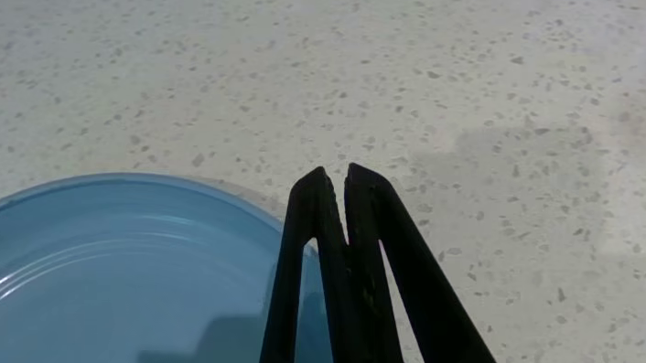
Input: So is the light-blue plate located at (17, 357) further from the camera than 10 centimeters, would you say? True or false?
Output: True.
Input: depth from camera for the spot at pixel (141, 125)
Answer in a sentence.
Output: The spot at pixel (141, 125) appears at a camera distance of 24.2 centimeters.
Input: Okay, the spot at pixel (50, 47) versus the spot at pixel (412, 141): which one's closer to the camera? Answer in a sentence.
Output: Of the spot at pixel (50, 47) and the spot at pixel (412, 141), nearest the camera position is the spot at pixel (412, 141).
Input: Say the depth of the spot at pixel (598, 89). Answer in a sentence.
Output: The spot at pixel (598, 89) sits 22.6 centimeters from the camera.
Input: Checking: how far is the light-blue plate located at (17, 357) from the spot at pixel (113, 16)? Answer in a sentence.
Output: The real-world distance between the light-blue plate located at (17, 357) and the spot at pixel (113, 16) is approximately 15.5 centimeters.
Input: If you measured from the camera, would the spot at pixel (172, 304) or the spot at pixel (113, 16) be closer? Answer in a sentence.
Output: The nearer to the camera, of the spot at pixel (172, 304) and the spot at pixel (113, 16), is the spot at pixel (172, 304).
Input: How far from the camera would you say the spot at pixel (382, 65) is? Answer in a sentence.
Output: Looking through the camera, the spot at pixel (382, 65) is about 24.2 centimeters away.
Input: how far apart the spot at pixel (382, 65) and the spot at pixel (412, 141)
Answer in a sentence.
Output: In the real scene, the spot at pixel (382, 65) and the spot at pixel (412, 141) are separated by 3.7 centimeters, point to point.
